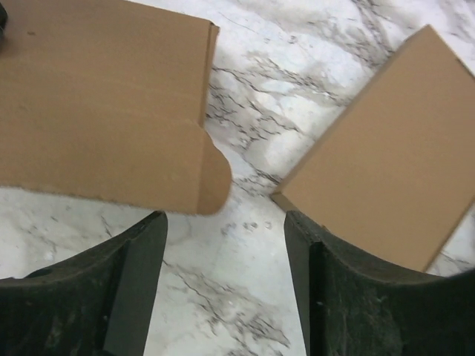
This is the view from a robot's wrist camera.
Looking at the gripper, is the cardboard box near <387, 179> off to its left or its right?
Right
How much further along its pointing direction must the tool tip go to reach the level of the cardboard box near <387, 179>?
2.5 inches
